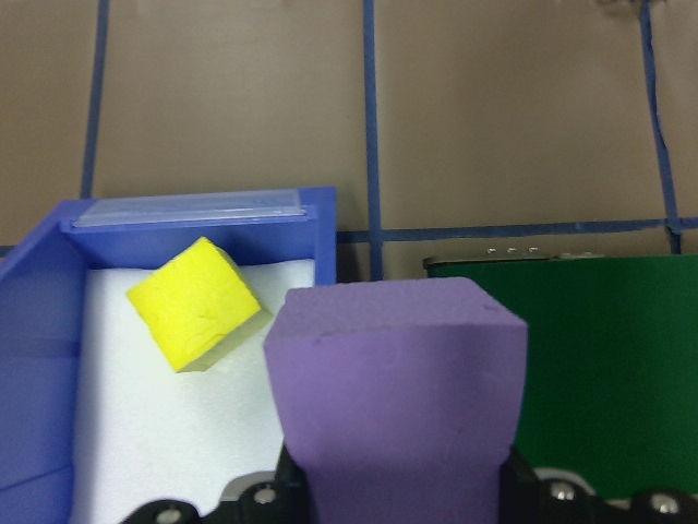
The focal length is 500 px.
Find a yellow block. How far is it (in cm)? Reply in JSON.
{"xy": [197, 302], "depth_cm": 30.5}
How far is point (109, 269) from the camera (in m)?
0.369
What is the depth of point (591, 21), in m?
0.444
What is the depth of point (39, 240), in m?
0.320
